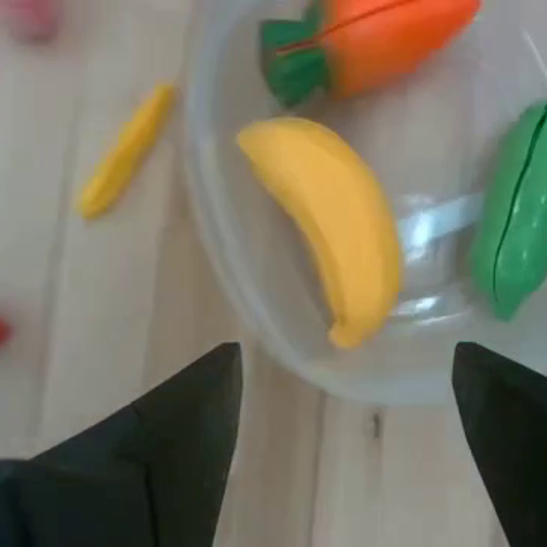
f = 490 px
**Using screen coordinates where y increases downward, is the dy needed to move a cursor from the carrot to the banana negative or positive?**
positive

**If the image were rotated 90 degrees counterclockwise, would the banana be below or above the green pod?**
below

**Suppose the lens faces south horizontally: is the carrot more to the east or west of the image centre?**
west

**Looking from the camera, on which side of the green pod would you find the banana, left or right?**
left

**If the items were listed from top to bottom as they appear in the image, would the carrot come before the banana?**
yes

